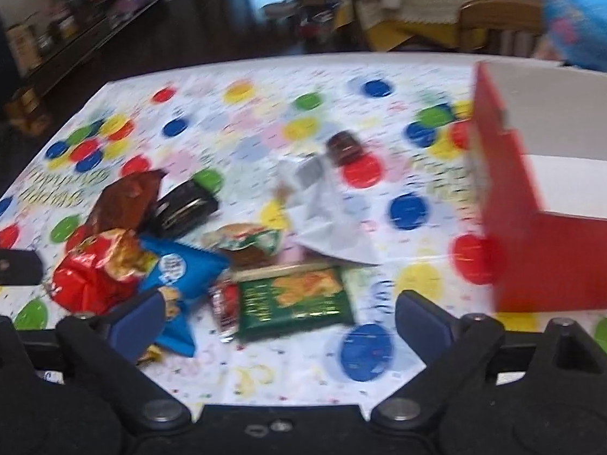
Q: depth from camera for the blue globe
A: About 12.3 inches
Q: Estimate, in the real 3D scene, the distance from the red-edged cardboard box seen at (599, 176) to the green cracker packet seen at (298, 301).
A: About 14.3 inches
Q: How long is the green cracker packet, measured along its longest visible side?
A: About 3.2 inches
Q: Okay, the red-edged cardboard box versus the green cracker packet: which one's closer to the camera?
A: The green cracker packet
